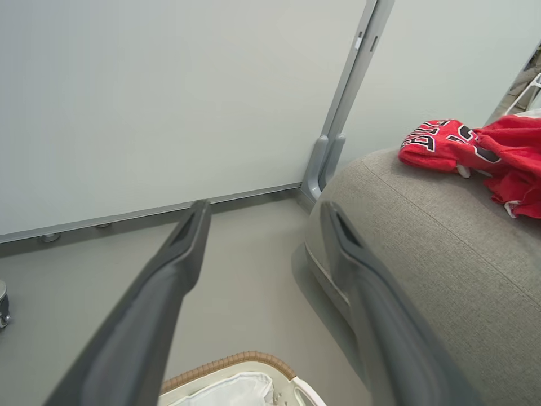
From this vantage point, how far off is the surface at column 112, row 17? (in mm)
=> around 370mm
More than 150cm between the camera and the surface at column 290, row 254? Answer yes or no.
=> no
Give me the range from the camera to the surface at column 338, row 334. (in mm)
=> around 579mm
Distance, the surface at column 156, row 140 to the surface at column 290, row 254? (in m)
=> around 0.425m
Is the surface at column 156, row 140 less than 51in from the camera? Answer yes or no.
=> yes
